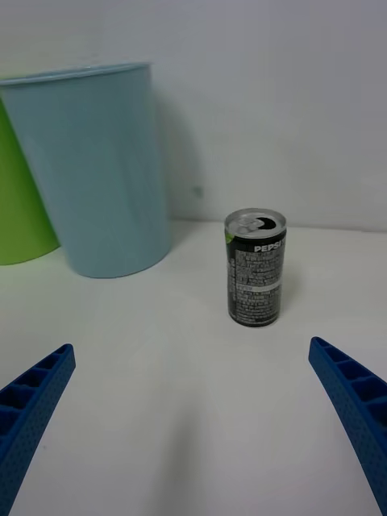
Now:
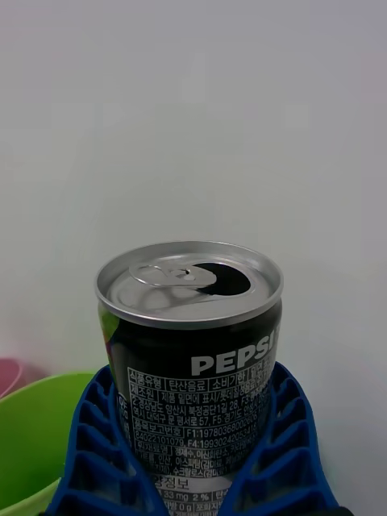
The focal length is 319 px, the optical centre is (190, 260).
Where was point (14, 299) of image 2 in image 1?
out of view
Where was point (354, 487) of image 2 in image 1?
[187, 134]
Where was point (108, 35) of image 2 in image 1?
out of view
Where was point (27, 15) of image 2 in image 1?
out of view
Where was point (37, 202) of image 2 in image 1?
out of view
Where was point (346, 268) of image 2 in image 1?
out of view
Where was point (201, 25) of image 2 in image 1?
out of view
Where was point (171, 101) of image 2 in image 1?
out of view
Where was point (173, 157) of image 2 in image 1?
out of view
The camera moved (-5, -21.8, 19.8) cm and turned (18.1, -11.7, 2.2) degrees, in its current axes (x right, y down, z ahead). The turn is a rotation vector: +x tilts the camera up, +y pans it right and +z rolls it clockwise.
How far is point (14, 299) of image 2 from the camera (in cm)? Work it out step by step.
Same point in image 1: out of view, so can't triangulate
Depth: about 39.6 cm
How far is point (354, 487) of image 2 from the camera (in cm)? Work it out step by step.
Same point in image 1: (187, 134)
Lens distortion: too large to triangulate
Depth: about 25.6 cm
